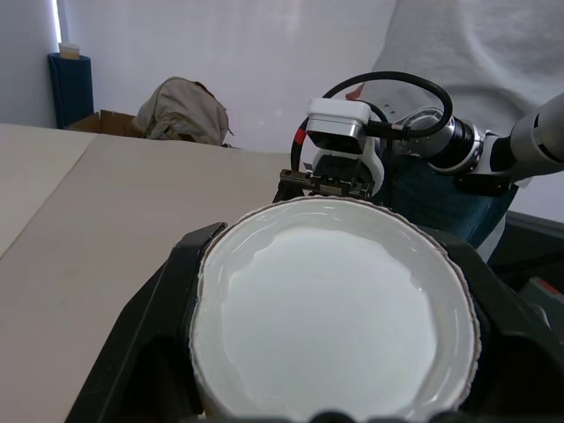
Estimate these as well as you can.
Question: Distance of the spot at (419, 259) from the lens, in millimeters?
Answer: The camera is 69 millimeters from the spot at (419, 259).

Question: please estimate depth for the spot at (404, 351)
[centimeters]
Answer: Its depth is about 6.3 centimeters.

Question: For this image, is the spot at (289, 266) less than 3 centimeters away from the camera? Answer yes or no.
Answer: no

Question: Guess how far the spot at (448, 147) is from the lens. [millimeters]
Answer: Roughly 370 millimeters from the viewpoint.

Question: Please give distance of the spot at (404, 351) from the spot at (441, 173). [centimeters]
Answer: 39.2 centimeters or so.

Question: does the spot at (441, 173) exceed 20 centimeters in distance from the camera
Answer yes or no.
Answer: yes

